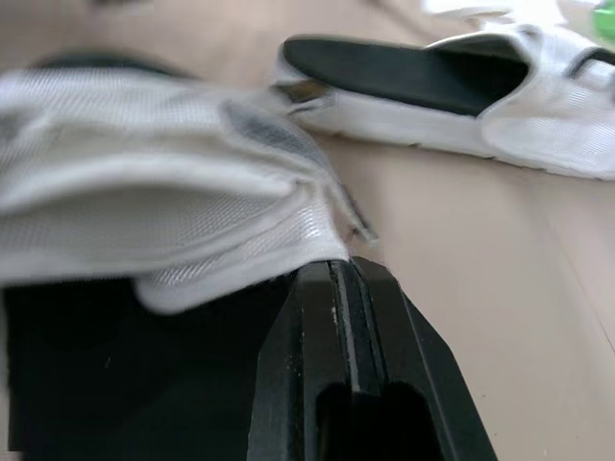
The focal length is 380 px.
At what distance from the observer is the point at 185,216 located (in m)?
0.091

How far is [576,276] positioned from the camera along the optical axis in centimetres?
18.5

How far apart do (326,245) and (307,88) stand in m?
0.139

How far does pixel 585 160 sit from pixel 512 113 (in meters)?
0.064

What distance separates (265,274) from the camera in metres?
0.093

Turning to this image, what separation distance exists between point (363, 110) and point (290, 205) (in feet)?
0.421

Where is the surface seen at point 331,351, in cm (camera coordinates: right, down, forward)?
(0.3, 1.9, 6.0)

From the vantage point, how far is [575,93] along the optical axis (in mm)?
192

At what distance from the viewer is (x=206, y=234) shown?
9.3 centimetres

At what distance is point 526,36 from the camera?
19.2cm

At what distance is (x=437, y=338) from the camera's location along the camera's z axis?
6.5 cm

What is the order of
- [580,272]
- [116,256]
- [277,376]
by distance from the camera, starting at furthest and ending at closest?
[580,272], [116,256], [277,376]

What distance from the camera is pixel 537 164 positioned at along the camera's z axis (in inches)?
8.89

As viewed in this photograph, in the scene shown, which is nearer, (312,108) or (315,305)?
(315,305)

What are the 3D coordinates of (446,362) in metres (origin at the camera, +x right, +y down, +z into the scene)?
(0.022, 0.022, 0.062)

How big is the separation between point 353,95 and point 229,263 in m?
0.138

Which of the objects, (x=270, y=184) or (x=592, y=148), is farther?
(x=592, y=148)

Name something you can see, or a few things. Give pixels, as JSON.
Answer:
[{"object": "black footbed", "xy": [115, 365]}]
